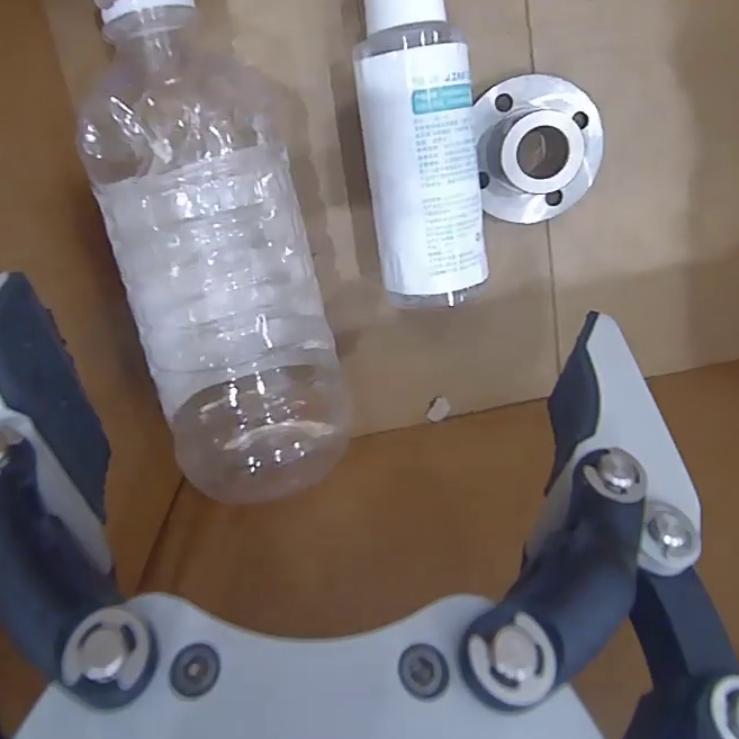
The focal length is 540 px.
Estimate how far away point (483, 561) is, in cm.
17.1
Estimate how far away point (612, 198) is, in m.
0.21
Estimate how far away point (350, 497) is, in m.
0.21
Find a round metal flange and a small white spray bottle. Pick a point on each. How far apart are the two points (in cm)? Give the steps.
Round metal flange: at (538, 131), depth ≈ 19.8 cm
Small white spray bottle: at (412, 61), depth ≈ 17.2 cm
Gap across the image ≈ 5.4 cm
Depth gap = 19.8 − 17.2 = 2.6 cm
Total distance = √(gap across the image² + depth gap²) = √(5.4² + 2.6²) = 6.0 cm
